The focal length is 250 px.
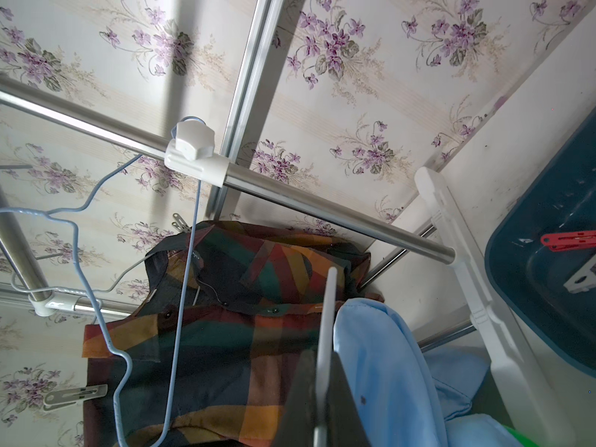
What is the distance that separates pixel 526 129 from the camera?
13.28 inches

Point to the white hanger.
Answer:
(329, 309)

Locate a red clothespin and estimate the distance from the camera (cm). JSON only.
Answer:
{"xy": [578, 239], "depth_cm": 23.8}

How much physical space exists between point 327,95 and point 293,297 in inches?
14.48

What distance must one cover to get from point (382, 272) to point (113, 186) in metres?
0.614

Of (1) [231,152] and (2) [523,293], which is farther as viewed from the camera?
(1) [231,152]

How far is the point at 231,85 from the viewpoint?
0.443 m

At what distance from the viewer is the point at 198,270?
44.0 centimetres

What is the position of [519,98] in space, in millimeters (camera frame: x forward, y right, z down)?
(360, 346, -182)

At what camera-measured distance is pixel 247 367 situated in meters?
0.379

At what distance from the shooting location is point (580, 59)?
296 millimetres

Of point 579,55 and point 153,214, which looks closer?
point 579,55

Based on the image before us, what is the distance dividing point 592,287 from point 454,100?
1.087ft

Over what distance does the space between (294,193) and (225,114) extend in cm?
29.0

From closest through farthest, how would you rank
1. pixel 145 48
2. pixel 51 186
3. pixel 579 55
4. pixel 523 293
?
pixel 523 293 < pixel 579 55 < pixel 145 48 < pixel 51 186

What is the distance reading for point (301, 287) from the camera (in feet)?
1.753

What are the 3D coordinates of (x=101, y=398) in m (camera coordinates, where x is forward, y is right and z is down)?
(0.336, -0.243, 0.202)

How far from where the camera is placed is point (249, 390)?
0.369 metres

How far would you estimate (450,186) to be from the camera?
43.7cm
